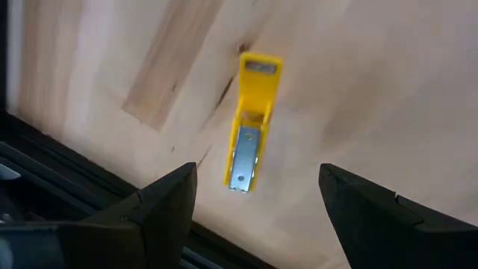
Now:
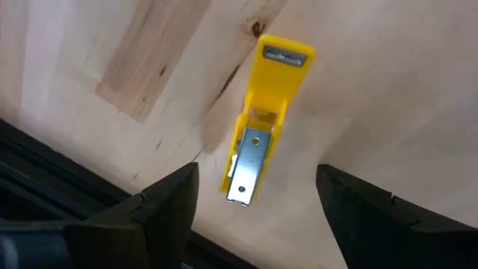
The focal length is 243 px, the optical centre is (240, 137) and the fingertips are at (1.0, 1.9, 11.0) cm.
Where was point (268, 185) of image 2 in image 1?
[266, 175]
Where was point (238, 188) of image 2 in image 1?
[238, 178]
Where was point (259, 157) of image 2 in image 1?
[253, 149]
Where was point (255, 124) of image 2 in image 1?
[247, 124]
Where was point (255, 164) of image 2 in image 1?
[250, 156]
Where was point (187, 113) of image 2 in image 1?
[194, 119]
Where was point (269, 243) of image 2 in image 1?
[272, 232]
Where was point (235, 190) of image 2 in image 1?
[235, 180]
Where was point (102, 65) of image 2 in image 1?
[128, 86]
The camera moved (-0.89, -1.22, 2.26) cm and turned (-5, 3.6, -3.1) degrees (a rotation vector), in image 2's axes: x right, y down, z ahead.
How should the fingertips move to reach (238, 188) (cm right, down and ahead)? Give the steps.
Match in image 1: (238, 178)
Lens distortion: small
With the camera's turn undone = (238, 178) rotated by (5, -3.6, 3.1) degrees = (221, 156)
Disparity in y = 156 - 188 = -32 px
Pixels from centre = 156 - 137 = 19 px
Depth = (focal length * move down - pixels from centre * move ahead) / disparity = (243 * (-1.22) - 19 * 2.26) / (-32) = (-296.46 - 42.94) / (-32) = -339.4 / (-32) = 10.6 cm
Right of the camera = (x - centre x) * depth / focal length = (238 - 240) * 10.6 / 243 = -0.1 cm
Down from the camera = (y - centre y) * depth / focal length = (188 - 137) * 10.6 / 243 = 2.2 cm
From the fingertips = (right, down, depth) - fingertips = (-0.1, 2.2, 10.6) - (1.0, 1.9, 11.0) = (-1.1, 0.3, -0.4) cm
Between the fingers? yes
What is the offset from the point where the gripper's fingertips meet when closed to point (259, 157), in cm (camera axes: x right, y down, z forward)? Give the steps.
Match in image 1: (253, 149)
Lens distortion: small
With the camera's turn undone = (253, 149) rotated by (5, -3.6, 3.1) degrees = (238, 128)
Disparity in y = 128 - 157 = -29 px
Pixels from centre = 128 - 137 = -9 px
Depth = (focal length * move down - pixels from centre * move ahead) / disparity = (243 * (-1.22) - (-9) * 2.26) / (-29) = (-296.46 - (-20.34)) / (-29) = -276.12 / (-29) = 9.5 cm
Right of the camera = (x - centre x) * depth / focal length = (259 - 240) * 9.5 / 243 = 0.7 cm
Down from the camera = (y - centre y) * depth / focal length = (157 - 137) * 9.5 / 243 = 0.8 cm
From the fingertips = (right, down, depth) - fingertips = (0.7, 0.8, 9.5) - (1.0, 1.9, 11.0) = (-0.3, -1.1, -1.5) cm
Between the fingers? maybe
